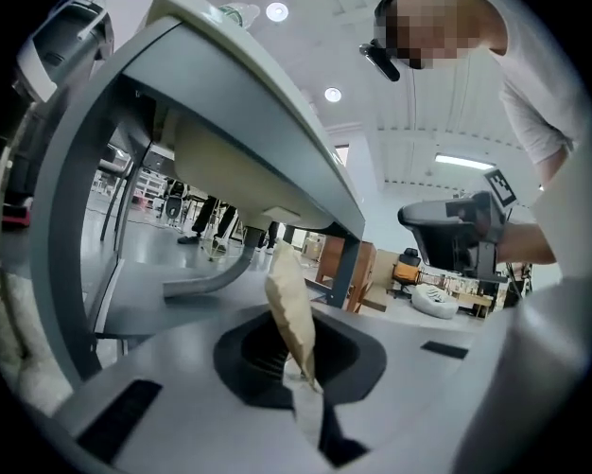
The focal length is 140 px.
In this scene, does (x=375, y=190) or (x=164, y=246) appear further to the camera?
(x=375, y=190)

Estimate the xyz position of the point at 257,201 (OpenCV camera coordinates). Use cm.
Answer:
(-7.6, -7.0, 27.3)

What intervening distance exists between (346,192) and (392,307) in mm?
2604

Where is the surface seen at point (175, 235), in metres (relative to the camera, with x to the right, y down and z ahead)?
(-1.357, -0.016, 1.324)

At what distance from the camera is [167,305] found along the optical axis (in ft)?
0.64

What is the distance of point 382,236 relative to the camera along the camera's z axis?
3531mm

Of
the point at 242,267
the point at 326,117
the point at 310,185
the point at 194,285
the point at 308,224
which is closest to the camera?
the point at 310,185

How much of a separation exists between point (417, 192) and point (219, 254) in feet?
15.50

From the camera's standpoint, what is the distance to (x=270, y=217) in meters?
0.34

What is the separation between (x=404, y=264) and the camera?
2.91 m

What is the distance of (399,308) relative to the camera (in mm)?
1969

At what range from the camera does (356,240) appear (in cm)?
53.2

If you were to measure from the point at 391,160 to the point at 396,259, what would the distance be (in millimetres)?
2408

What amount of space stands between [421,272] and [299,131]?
3.91m

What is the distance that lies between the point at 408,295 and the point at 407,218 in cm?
369.4

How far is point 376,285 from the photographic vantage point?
10.194 ft

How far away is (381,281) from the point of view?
322.2 cm

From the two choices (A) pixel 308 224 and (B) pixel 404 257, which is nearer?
(A) pixel 308 224

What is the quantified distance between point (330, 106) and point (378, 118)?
10.923 feet

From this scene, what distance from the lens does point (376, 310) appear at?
5.627 ft

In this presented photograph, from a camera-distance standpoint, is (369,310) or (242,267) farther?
(369,310)

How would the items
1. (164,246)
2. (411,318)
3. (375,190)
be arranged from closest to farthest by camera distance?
(164,246), (411,318), (375,190)

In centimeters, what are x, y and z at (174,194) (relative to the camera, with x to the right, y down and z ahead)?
(-228.9, -79.7, 214.0)
